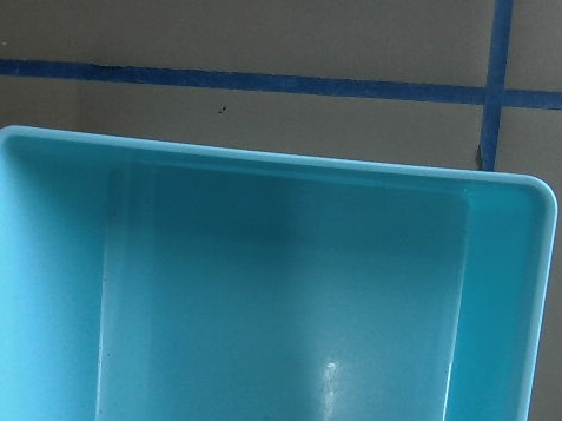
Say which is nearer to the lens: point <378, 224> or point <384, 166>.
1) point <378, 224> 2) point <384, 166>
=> 2
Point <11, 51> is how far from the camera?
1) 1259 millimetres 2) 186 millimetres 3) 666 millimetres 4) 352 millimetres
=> 4
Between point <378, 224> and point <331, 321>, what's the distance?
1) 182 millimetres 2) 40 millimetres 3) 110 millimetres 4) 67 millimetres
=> 4
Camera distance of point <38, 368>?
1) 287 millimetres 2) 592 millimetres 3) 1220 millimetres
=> 1
